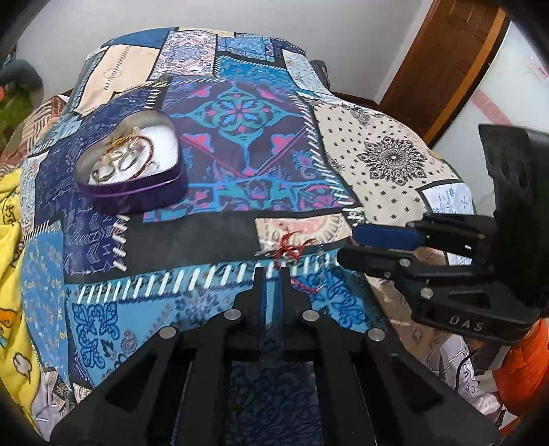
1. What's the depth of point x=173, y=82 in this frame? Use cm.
23.5
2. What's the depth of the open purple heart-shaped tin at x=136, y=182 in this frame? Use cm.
12.1
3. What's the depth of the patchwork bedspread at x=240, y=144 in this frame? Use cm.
20.2
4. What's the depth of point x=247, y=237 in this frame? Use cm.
15.0
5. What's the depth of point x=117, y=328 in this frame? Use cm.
9.6
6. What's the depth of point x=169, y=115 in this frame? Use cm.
19.5
